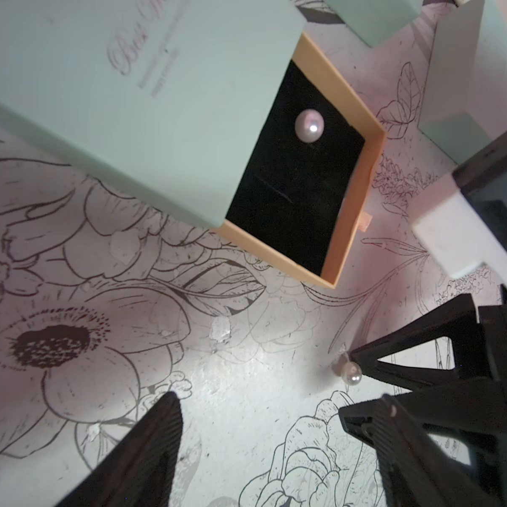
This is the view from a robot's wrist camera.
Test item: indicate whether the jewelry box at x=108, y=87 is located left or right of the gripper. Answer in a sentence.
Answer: To line up with the jewelry box at x=108, y=87, the gripper must shift left.
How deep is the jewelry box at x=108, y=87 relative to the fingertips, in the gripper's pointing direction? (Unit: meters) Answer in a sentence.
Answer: In the pointing direction, the distance still to close between the jaws and the jewelry box at x=108, y=87 is 0.034 meters.
